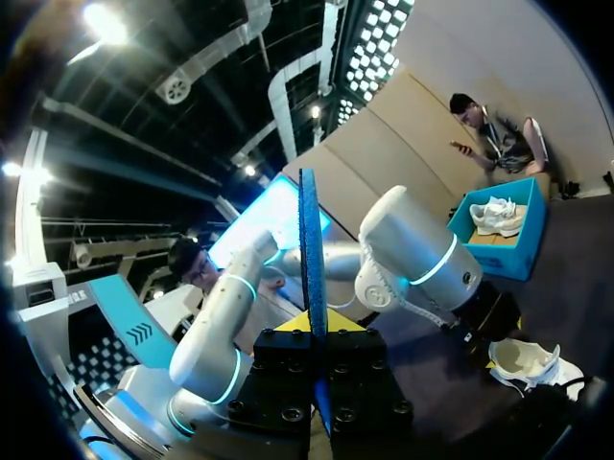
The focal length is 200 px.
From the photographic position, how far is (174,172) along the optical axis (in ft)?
13.362

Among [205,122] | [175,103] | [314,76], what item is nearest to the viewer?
[175,103]

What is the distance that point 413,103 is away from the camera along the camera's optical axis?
2011mm

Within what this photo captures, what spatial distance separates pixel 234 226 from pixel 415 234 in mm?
1738

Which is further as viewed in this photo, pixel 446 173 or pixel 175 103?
pixel 175 103

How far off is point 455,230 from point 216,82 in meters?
4.618

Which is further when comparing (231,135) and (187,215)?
(187,215)

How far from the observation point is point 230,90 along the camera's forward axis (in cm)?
325.2

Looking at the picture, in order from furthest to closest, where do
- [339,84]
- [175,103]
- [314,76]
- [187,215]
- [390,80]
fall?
[187,215], [339,84], [314,76], [175,103], [390,80]

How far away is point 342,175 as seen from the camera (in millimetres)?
2143

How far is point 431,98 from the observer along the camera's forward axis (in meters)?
1.901

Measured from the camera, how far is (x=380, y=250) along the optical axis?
0.258 m

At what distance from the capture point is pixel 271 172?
6512 millimetres

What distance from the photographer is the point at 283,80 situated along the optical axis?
3.625 m

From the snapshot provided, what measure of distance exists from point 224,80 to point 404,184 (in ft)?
13.191

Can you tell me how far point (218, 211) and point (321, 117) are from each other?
4.492 m

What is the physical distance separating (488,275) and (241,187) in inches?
270.97

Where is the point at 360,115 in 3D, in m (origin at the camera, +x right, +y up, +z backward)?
(0.492, 1.510, -2.184)

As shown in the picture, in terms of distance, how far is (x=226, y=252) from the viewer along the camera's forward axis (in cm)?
168.5

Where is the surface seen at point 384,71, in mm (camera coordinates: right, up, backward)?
(1477, 3845, -3389)

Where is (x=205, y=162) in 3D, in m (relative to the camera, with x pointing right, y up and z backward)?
(-3.170, 2.017, -4.653)

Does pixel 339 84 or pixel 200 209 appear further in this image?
pixel 200 209

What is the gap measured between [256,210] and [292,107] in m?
4.635
